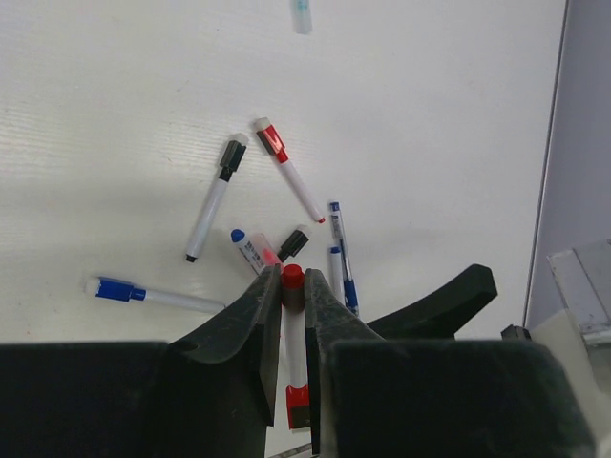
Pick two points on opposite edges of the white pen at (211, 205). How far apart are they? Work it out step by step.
Physical size: about 11.2 cm
Opposite edges: (188, 260), (242, 134)
Size in pixels = sqrt((242 - 188)^2 + (260 - 134)^2) = 137 px
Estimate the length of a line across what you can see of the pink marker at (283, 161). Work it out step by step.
Physical size: about 11.1 cm
Opposite edges: (258, 119), (320, 222)
Size in pixels = sqrt((320 - 258)^2 + (222 - 119)^2) = 120 px
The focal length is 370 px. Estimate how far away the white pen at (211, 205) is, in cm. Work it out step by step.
Distance = focal length * physical size / size in pixels = 370 * 11.2 / 137 = 30.2 cm
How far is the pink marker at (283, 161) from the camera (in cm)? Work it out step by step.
Distance = focal length * physical size / size in pixels = 370 * 11.1 / 120 = 34.2 cm
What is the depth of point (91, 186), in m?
0.26
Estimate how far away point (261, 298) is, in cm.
10.8
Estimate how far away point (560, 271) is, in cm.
13.5
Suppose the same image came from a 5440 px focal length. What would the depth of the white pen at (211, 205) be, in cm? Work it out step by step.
Distance = focal length * physical size / size in pixels = 5440 * 11.2 / 137 = 444.7 cm
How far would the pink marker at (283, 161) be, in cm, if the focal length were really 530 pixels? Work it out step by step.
Distance = focal length * physical size / size in pixels = 530 * 11.1 / 120 = 49.0 cm
